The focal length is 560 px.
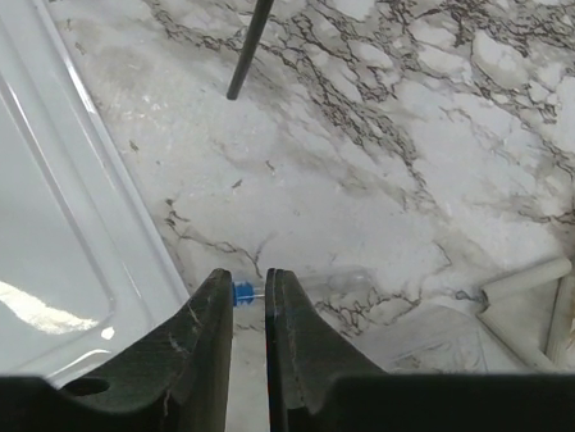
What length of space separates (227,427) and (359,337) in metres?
0.085

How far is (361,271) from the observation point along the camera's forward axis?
0.992ft

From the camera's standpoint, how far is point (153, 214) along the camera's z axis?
282 mm

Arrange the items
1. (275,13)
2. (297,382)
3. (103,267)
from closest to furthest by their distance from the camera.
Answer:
(297,382) → (103,267) → (275,13)

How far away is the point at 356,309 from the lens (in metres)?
0.305

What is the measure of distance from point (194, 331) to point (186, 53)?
0.697 ft

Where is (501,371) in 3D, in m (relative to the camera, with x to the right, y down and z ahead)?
(0.124, 0.090, 0.322)

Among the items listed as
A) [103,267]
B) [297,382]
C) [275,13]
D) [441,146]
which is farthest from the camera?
[441,146]

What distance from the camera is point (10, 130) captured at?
0.837ft

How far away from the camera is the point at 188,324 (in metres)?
0.101

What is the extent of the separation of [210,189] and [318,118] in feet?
0.223

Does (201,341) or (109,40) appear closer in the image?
(201,341)

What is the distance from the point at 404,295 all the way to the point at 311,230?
0.064m

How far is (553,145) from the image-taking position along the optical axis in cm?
32.2

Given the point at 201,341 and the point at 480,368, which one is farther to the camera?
the point at 480,368

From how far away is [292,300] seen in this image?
11.8 centimetres

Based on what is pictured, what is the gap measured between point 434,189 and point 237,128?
0.114 metres

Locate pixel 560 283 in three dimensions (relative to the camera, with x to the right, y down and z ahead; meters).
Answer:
(0.160, 0.040, 0.326)

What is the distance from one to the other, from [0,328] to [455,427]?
0.881ft

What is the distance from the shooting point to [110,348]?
27.0 cm

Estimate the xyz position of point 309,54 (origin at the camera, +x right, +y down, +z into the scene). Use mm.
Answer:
(11, -85, 292)

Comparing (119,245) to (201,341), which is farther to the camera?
(119,245)

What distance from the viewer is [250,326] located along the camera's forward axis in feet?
0.965
